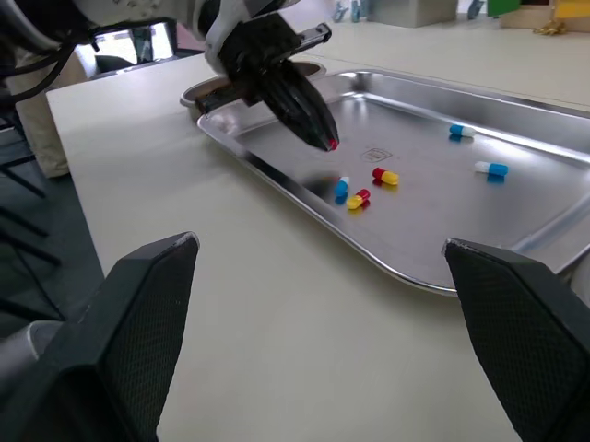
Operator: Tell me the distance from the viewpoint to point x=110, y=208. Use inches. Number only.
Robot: 10.6
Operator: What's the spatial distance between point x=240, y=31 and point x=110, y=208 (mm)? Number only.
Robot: 159
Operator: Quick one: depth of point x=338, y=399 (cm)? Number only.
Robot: 13.0
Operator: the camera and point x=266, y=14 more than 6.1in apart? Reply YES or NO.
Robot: YES
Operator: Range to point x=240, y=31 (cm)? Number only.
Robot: 24.5
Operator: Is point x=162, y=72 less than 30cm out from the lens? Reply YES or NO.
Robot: NO
